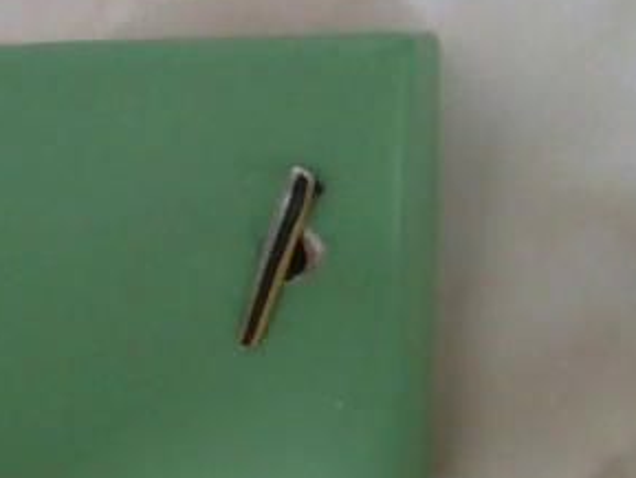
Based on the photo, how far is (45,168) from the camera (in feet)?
0.25

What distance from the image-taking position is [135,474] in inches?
3.16

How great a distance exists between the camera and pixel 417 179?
0.07 metres

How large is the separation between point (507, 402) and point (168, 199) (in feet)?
0.13

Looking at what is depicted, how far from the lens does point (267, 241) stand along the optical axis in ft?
0.24

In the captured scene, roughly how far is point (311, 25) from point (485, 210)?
24 millimetres

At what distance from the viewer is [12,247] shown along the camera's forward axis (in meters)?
0.08

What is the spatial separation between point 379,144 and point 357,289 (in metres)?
0.01

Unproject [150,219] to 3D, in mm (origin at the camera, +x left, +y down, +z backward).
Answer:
(15, -2, -75)

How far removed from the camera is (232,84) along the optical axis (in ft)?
0.23

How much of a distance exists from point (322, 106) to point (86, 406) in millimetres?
35

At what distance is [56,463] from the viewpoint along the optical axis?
3.20 inches

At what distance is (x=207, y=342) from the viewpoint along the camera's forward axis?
0.08m

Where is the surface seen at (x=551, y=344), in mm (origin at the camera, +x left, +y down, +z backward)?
(-22, 10, -88)

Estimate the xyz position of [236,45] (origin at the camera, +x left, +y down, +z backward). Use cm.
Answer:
(0.7, -1.6, -7.1)

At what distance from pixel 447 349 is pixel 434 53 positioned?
2.9cm

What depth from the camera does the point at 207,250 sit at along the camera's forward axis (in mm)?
74
